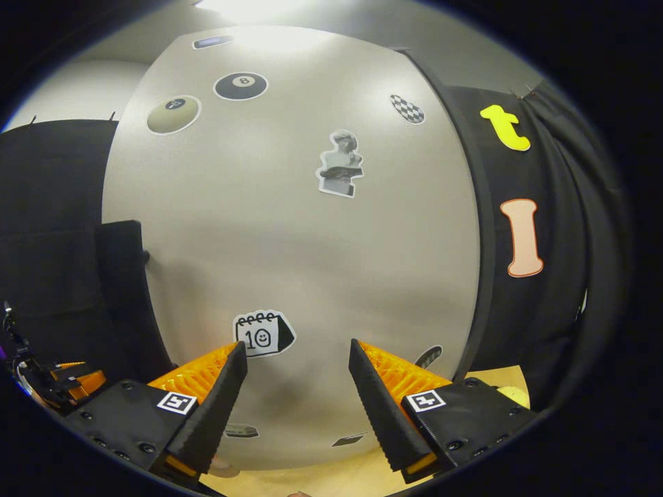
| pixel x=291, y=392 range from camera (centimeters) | 14 |
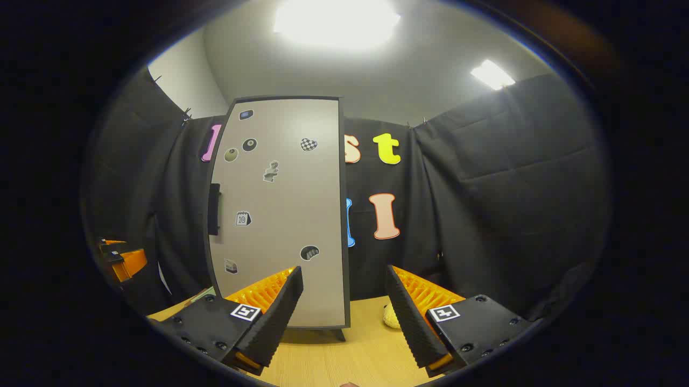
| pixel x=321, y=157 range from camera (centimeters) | 43 |
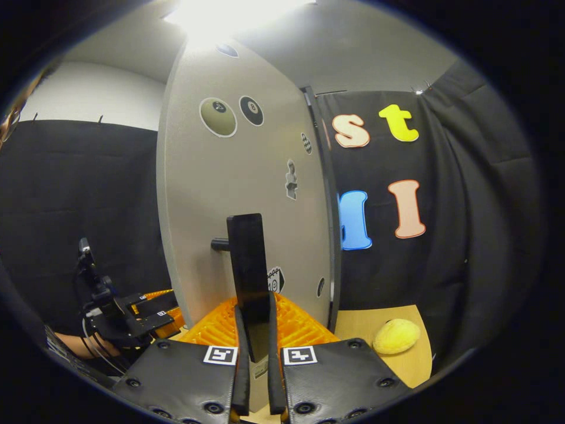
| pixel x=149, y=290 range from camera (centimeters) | 83 |
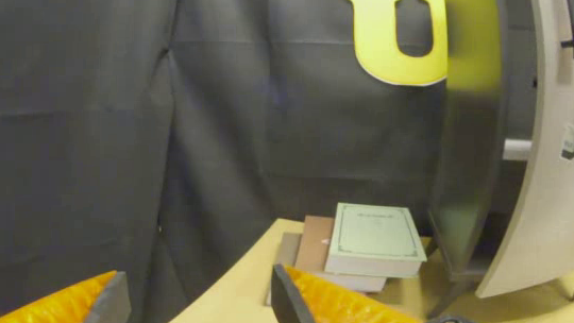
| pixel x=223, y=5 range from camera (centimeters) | 91 |
